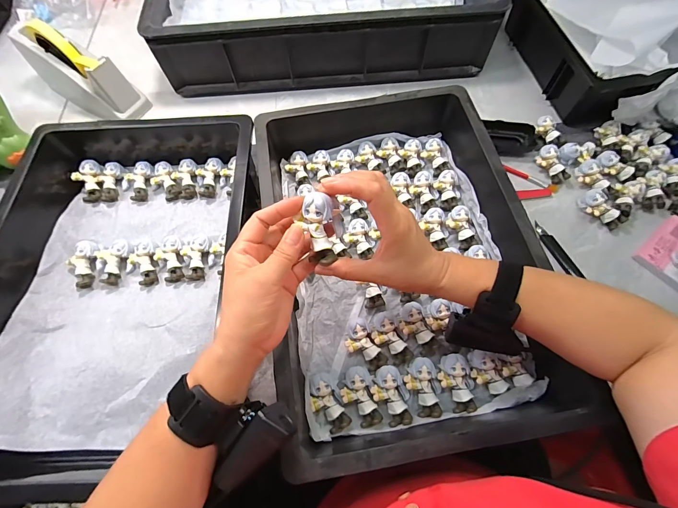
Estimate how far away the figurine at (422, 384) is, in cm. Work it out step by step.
Opposite edges: (417, 357), (427, 417)
Actual span ≈ 7.1 cm
Span in the image = sqrt((427 - 417)^2 + (417 - 357)^2) = 61 px
Focal length ≈ 320 px
Depth = focal length * actual span / span in the image = 320 * 7.1 / 61 = 37.2 cm
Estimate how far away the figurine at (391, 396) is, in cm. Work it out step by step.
Opposite edges: (383, 365), (404, 425)
Actual span ≈ 7.4 cm
Span in the image = sqrt((404 - 383)^2 + (425 - 365)^2) = 64 px
Depth = focal length * actual span / span in the image = 320 * 7.4 / 64 = 37.0 cm
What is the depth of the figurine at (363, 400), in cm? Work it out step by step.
Opposite edges: (351, 367), (368, 428)
Actual span ≈ 7.3 cm
Span in the image = sqrt((368 - 351)^2 + (428 - 367)^2) = 63 px
Depth = focal length * actual span / span in the image = 320 * 7.3 / 63 = 37.1 cm
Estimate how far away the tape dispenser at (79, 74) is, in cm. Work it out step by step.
Opposite edges: (10, 29), (147, 111)
Actual span ≈ 28.6 cm
Span in the image = sqrt((147 - 10)^2 + (111 - 29)^2) = 160 px
Depth = focal length * actual span / span in the image = 320 * 28.6 / 160 = 57.2 cm
